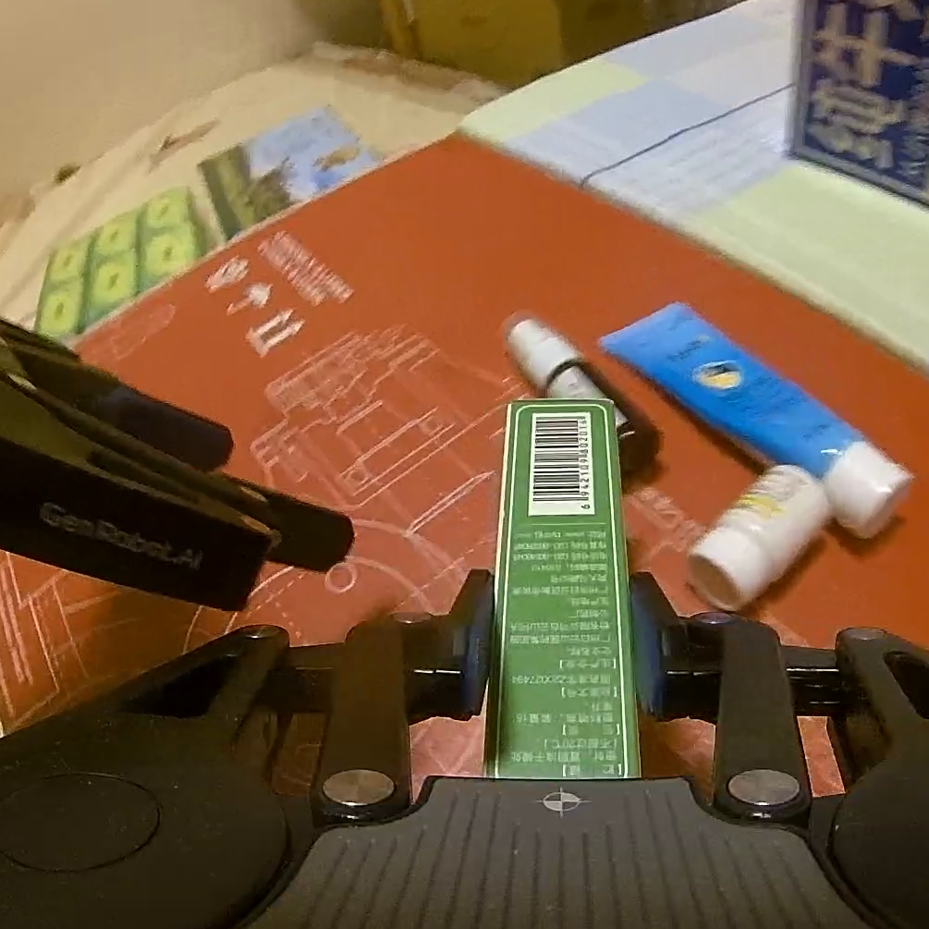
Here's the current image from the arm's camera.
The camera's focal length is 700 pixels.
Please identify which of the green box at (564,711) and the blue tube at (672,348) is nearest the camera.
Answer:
The green box
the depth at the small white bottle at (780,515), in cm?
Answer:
Roughly 20.7 cm
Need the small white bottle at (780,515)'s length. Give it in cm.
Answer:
Roughly 5.3 cm
